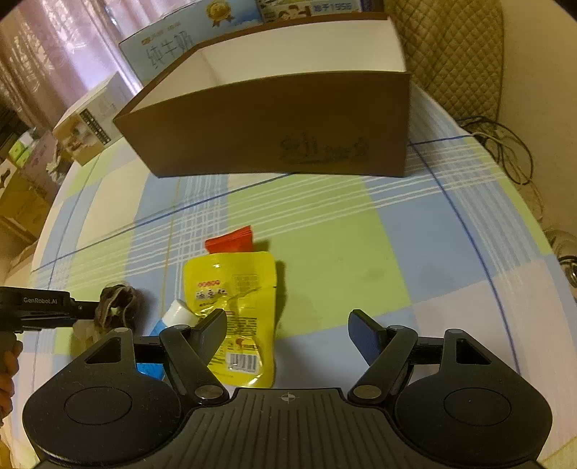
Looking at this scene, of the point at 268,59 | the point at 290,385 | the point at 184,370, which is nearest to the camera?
the point at 184,370

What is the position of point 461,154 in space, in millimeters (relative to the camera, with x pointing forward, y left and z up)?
(246, -195, 109)

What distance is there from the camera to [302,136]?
0.783ft

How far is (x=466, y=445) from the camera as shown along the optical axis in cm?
3.4

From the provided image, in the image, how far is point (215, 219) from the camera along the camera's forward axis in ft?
0.94

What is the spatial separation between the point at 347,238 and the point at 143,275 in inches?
8.72

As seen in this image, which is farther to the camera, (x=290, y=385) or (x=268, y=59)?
(x=268, y=59)

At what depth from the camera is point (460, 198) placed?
220 mm

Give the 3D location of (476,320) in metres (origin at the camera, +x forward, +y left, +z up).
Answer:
(0.165, -0.145, -0.054)

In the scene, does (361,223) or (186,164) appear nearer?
(361,223)

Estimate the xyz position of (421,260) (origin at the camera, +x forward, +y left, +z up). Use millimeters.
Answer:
(204, -110, -8)

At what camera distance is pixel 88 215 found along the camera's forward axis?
37.5cm

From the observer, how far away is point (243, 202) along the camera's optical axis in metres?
0.28

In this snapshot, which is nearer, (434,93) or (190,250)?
(190,250)

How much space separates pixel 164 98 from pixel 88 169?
0.30m

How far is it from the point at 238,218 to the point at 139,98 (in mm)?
236

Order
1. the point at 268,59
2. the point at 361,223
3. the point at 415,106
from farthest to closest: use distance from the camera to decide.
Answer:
the point at 268,59 → the point at 415,106 → the point at 361,223

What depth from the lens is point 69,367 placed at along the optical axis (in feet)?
0.17

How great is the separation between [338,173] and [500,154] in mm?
700

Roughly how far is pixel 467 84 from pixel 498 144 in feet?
0.70

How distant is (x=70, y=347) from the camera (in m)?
0.25

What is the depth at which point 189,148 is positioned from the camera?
285mm

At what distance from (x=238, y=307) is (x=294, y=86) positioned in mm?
181
